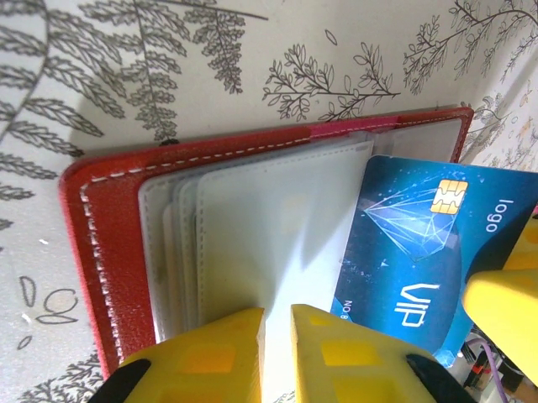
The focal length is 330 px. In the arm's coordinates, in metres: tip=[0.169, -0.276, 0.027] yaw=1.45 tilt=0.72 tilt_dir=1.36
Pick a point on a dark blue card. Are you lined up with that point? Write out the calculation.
Dark blue card: pixel (420, 243)
Spot straight below the gripper: (265, 310)
Offset right in the picture ≈ 0.051 m
Offset up in the picture ≈ 0.009 m
Picture right, in the arm's axes = (cos(yaw), sin(yaw)) = (cos(1.45), sin(1.45)) = (0.121, 0.993)
Picture up, in the arm's axes = (-sin(yaw), cos(yaw)) = (-0.993, 0.121)
Move = offset right × picture right + offset up × picture up = 0.051 × (0.121, 0.993) + 0.009 × (-0.993, 0.121) = (-0.003, 0.052) m
Target = tip + move = (0.169, -0.276) + (-0.003, 0.052) = (0.166, -0.224) m
Distance to move = √((-0.003)² + 0.052²) = 0.052 m
Lined up (within 0.02 m)? 0.052 ≥ 0.02, so no
